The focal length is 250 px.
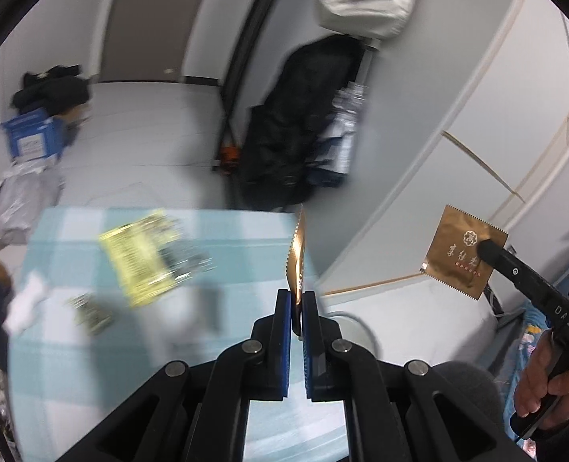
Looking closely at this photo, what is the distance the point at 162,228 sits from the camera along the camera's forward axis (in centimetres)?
31.3

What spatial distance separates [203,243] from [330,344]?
279 mm

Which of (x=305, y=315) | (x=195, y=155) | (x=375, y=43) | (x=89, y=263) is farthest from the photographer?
(x=195, y=155)

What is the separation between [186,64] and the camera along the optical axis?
171.3 cm

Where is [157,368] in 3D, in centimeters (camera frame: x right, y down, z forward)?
(-13.4, 14.1, 20.1)

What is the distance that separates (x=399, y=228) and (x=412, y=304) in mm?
650

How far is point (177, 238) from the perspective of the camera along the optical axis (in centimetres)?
31.4

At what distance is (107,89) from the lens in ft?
4.516

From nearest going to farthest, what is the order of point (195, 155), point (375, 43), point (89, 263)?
point (89, 263) → point (375, 43) → point (195, 155)

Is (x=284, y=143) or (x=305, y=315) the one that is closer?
(x=305, y=315)

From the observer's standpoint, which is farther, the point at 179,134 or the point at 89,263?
the point at 179,134

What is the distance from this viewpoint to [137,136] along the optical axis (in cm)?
109.4

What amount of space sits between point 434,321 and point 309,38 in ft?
4.122

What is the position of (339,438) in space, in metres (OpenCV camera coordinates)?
(0.062, 0.241, 0.204)

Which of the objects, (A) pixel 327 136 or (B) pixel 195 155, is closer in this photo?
(A) pixel 327 136

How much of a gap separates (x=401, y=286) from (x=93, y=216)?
3.668 ft

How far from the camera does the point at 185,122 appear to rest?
4.364 ft

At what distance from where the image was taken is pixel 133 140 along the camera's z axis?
1062 mm

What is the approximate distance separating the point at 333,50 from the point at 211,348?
20.63 inches

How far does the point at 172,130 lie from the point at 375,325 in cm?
143.0

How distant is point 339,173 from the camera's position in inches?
17.80

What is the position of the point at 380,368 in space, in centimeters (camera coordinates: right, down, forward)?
(3.2, 4.6, 6.9)

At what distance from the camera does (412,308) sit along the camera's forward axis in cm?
95.8
